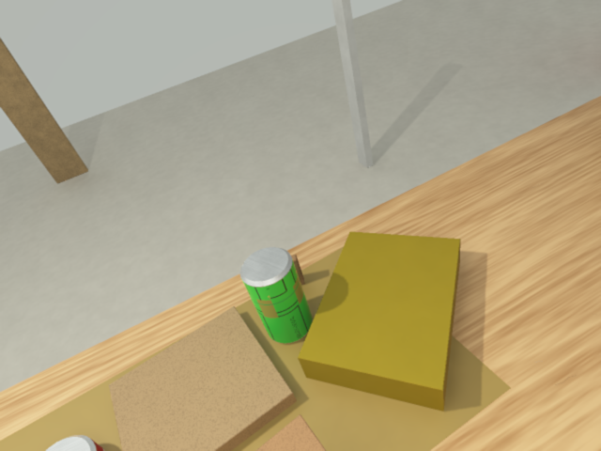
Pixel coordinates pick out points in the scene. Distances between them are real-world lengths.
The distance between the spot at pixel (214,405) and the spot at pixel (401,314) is 24.4cm.
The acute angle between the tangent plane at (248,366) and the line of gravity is 90°.
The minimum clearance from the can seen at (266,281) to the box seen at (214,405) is 1.7cm.
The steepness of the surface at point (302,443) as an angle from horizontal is 0°.
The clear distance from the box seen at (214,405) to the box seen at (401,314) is 2.5cm.
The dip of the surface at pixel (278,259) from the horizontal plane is 0°.
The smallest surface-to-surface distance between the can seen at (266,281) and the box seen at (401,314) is 1.8cm.
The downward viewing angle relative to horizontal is 37°.
